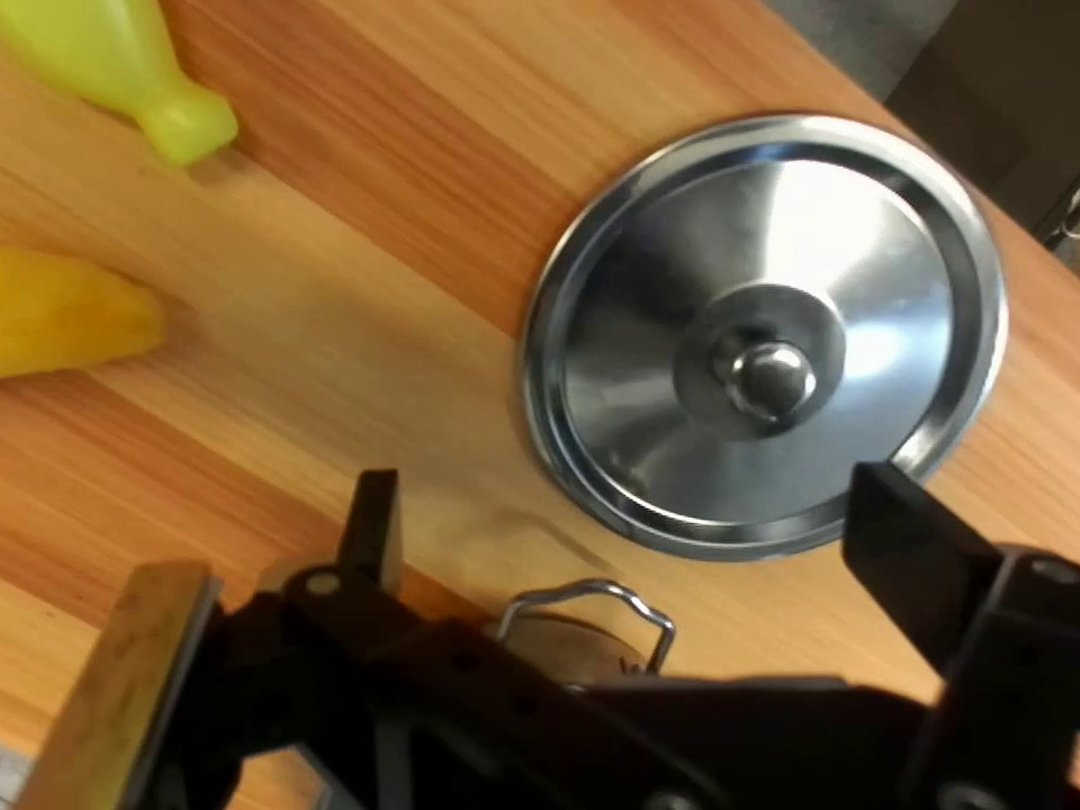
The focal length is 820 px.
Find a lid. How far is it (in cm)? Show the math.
Pixel: (646, 406)
Edge pixels: (554, 480), (965, 190)
Size in the image = √((965 - 554)² + (480 - 190)²) = 503 px
Actual size ≈ 10.2 cm
Distance = focal length · actual size / size in the image = 820 · 10.2 / 503 = 16.6 cm
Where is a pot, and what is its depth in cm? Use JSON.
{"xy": [560, 646], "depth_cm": 19.8}
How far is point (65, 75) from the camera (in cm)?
13.8
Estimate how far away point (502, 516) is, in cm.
19.5
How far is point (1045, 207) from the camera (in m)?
0.396
